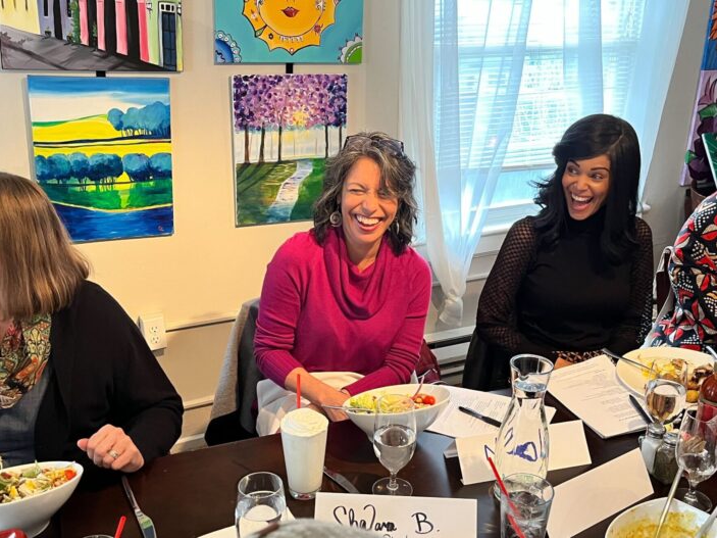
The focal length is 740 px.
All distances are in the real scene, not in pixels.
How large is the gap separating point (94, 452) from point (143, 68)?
54.4 inches

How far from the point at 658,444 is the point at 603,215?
103 centimetres

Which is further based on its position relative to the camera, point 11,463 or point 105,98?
point 105,98

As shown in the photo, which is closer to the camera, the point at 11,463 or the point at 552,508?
the point at 552,508

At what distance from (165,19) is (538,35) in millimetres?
1471

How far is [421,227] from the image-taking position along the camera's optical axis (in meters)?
2.93

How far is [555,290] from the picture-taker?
86.8 inches

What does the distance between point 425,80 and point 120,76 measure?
1.04m

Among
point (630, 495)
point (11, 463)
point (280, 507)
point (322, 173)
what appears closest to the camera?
point (280, 507)

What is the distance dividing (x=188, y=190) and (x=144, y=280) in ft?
1.11

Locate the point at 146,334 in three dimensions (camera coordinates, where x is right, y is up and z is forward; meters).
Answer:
(-0.72, -0.22, 2.57)

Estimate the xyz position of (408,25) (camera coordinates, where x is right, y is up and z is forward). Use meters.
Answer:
(0.18, 0.86, 2.60)

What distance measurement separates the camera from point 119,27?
221cm

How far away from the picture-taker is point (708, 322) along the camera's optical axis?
224 centimetres

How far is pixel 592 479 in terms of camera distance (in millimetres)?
1260

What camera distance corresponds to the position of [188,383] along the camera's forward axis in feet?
8.97

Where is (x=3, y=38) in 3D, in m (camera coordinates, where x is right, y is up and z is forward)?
(-0.98, 0.64, 2.10)

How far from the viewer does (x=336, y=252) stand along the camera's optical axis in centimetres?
194

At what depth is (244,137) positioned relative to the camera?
2501 mm

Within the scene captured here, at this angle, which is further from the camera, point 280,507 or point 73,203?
point 73,203

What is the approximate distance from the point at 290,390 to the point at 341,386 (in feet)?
0.42

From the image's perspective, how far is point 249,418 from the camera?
2.04 m

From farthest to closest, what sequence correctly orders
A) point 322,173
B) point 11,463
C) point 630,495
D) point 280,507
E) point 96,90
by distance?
point 322,173 > point 96,90 > point 11,463 > point 630,495 > point 280,507
